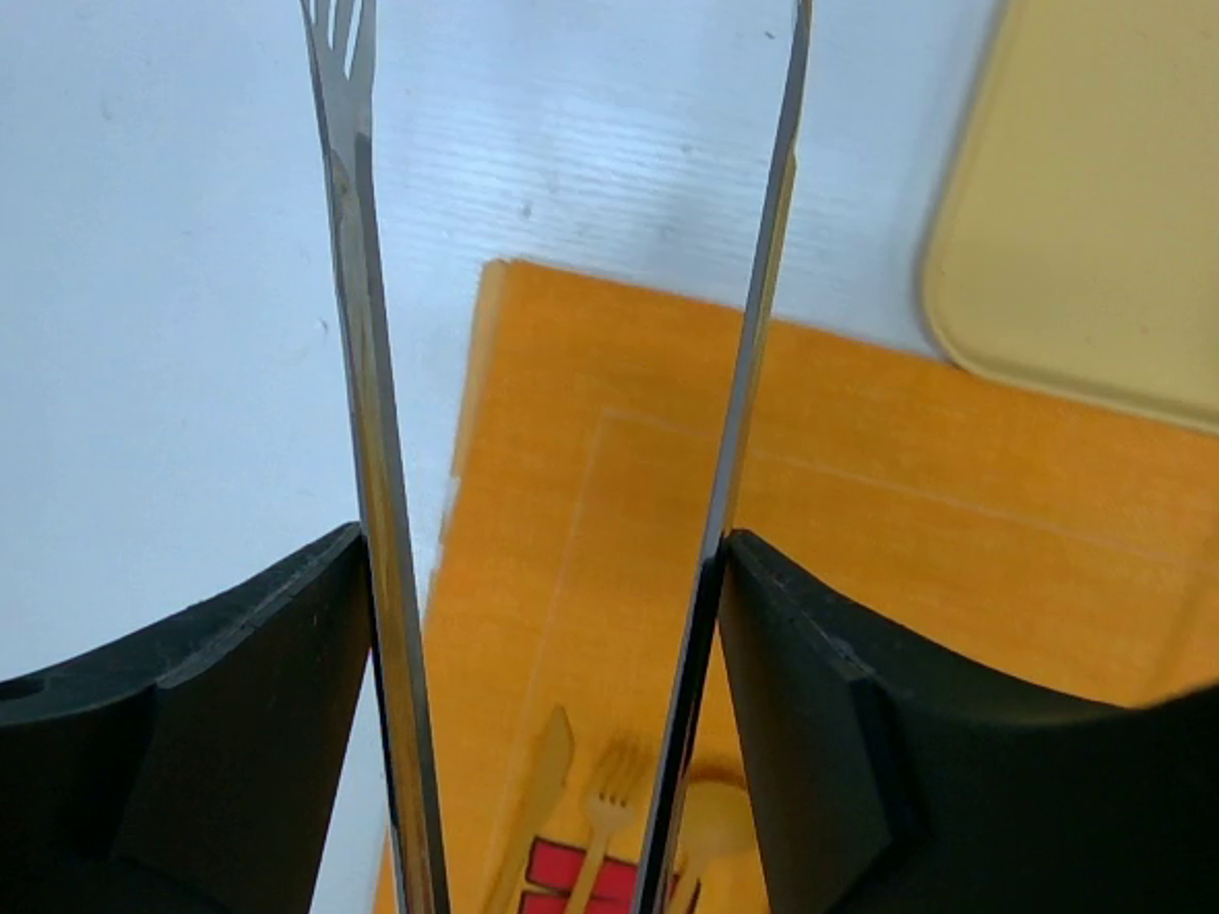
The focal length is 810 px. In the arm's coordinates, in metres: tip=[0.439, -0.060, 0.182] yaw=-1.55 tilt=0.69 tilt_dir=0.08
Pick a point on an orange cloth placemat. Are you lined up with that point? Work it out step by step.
Orange cloth placemat: pixel (1063, 540)
Where the gripper would land if lowered vertically: (587, 415)
Gap right in the image ≈ 0.175 m
Gap up in the image ≈ -0.044 m
Image right, in the arm's axes = (cos(yaw), sin(yaw)) = (cos(-1.55), sin(-1.55)) = (0.021, -1.000)
Image up, in the arm's axes = (-sin(yaw), cos(yaw)) = (1.000, 0.021)
Move = gap right × image right + gap up × image up = 0.175 × (0.021, -1.000) + (-0.044) × (1.000, 0.021) = (-0.040, -0.176) m
New position = tip + move = (0.439, -0.060) + (-0.040, -0.176) = (0.399, -0.236) m
Length of the move = √((-0.040)² + (-0.176)²) = 0.180 m
Lined up (within 0.02 m)? 0.180 ≥ 0.02, so no
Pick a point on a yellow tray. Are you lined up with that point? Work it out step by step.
Yellow tray: pixel (1089, 251)
Where the gripper would land if lowered vertically: (587, 415)
Gap right in the image ≈ 0.172 m
Gap up in the image ≈ 0.059 m
Image right, in the arm's axes = (cos(yaw), sin(yaw)) = (cos(-1.55), sin(-1.55)) = (0.021, -1.000)
Image up, in the arm's axes = (-sin(yaw), cos(yaw)) = (1.000, 0.021)
Move = gap right × image right + gap up × image up = 0.172 × (0.021, -1.000) + 0.059 × (1.000, 0.021) = (0.063, -0.171) m
New position = tip + move = (0.439, -0.060) + (0.063, -0.171) = (0.502, -0.231) m
Length of the move = √(0.063² + (-0.171)²) = 0.182 m
Lined up (within 0.02 m)? 0.182 ≥ 0.02, so no
